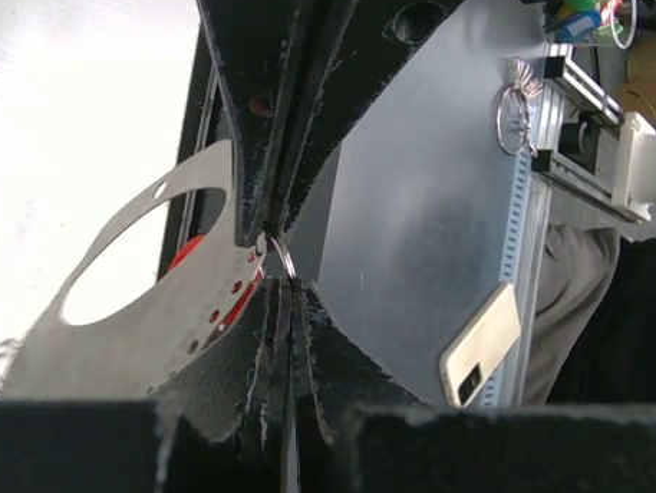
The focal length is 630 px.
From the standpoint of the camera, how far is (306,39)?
0.351ft

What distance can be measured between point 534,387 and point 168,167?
741 mm

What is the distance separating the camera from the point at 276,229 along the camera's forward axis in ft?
0.49

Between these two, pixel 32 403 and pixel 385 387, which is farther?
pixel 385 387

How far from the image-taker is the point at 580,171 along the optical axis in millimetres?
881

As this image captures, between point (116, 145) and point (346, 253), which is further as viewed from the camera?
point (346, 253)

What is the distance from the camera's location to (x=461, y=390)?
70.1cm

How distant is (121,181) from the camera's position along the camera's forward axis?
14.71 inches

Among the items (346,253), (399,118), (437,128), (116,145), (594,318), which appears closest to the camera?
(116,145)

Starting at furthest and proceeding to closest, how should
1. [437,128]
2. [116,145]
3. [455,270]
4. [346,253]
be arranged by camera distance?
[455,270], [437,128], [346,253], [116,145]

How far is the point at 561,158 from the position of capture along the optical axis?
818 mm

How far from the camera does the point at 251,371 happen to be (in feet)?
0.29

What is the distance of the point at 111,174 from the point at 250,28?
290 mm

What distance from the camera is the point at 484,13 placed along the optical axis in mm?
679

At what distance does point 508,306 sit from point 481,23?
33.5 cm

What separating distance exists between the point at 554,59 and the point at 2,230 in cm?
70.5

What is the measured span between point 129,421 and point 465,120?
677mm

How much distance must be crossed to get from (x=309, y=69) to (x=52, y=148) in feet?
0.90

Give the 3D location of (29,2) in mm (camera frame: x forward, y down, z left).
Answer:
(322, -132, 161)

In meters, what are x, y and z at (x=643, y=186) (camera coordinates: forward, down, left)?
(1.005, -0.096, -0.500)

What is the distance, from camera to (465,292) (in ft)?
2.33

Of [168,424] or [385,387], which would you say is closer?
[168,424]

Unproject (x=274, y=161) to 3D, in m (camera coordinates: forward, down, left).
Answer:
(0.134, -0.018, 0.012)
